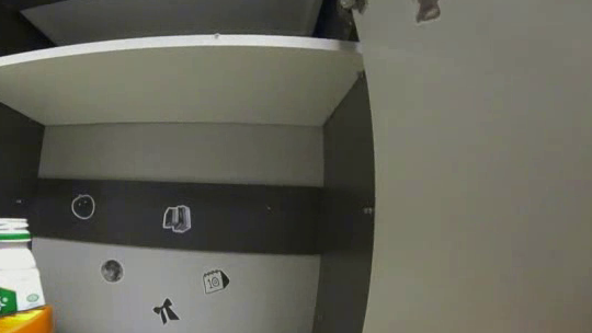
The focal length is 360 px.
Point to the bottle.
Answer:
(7, 271)

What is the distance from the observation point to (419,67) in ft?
0.700

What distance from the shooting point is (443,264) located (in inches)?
6.91

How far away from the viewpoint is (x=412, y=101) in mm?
226

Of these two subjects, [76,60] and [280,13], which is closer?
[76,60]

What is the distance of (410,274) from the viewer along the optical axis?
0.212 m

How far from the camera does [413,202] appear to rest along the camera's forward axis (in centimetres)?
22.2

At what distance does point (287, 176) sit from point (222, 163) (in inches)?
3.93

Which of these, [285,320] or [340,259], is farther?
[285,320]

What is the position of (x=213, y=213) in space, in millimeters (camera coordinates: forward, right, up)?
(492, -118, -76)

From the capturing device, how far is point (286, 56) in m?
0.340

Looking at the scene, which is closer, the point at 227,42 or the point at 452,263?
the point at 452,263

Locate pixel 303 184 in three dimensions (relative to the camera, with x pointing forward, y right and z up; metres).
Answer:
(0.523, 0.011, -0.030)

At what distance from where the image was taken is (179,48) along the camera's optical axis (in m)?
0.312

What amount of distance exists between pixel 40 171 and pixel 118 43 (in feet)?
1.088

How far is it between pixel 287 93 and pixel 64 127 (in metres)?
0.375

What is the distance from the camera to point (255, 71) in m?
0.372

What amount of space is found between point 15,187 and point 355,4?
0.537 meters
